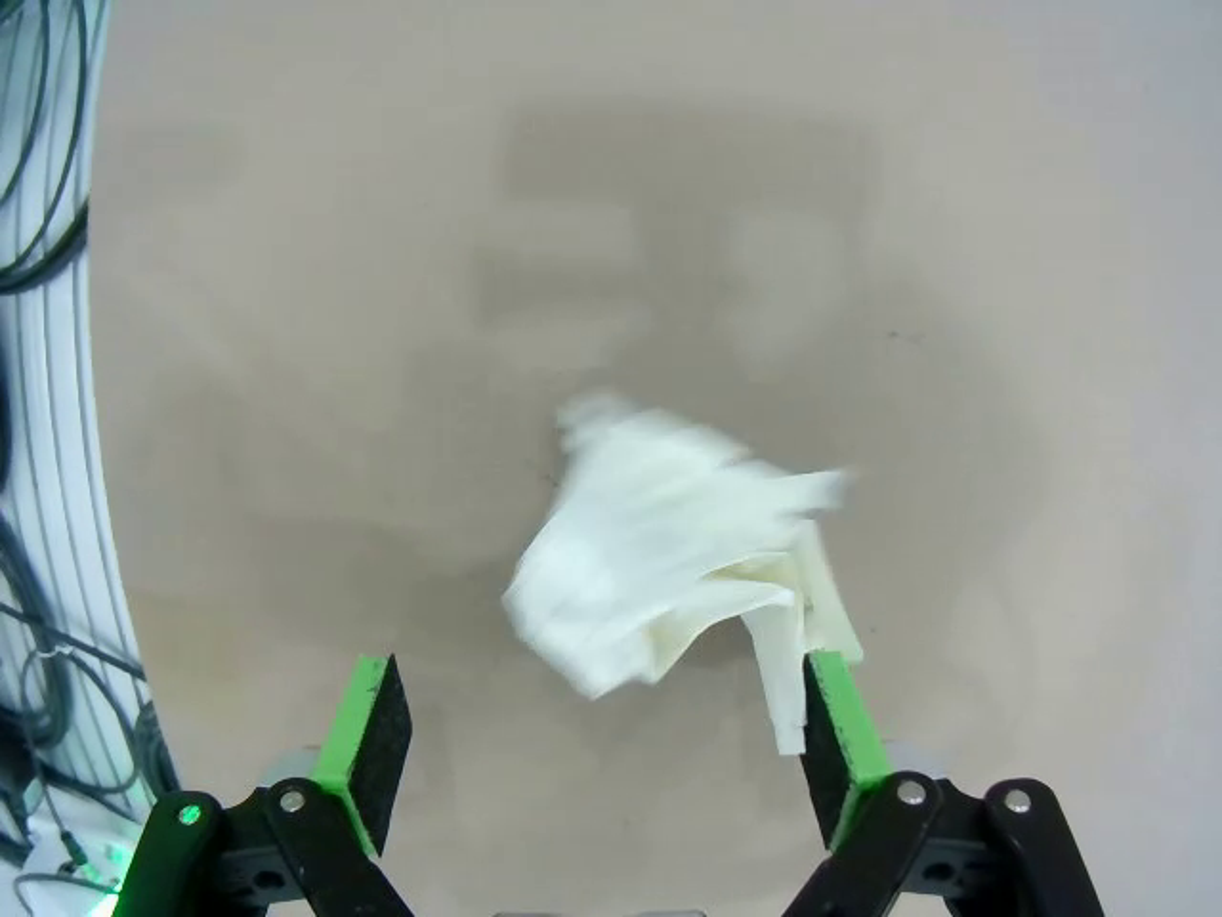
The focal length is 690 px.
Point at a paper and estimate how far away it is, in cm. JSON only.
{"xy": [673, 535], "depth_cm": 14.5}
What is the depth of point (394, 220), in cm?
14.0
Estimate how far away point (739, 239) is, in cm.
13.6
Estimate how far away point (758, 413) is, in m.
0.146
